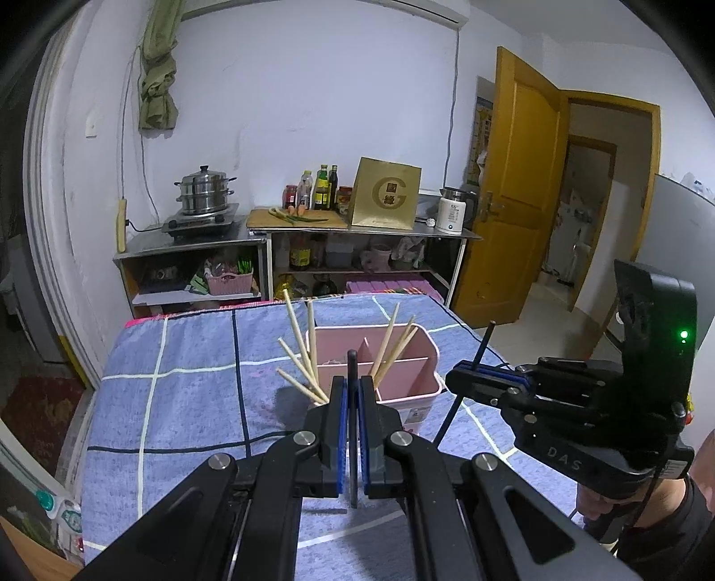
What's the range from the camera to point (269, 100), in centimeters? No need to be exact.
The camera is 110 cm from point (269, 100).

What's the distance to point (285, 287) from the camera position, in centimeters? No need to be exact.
155 cm.

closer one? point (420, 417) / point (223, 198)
Point (420, 417).

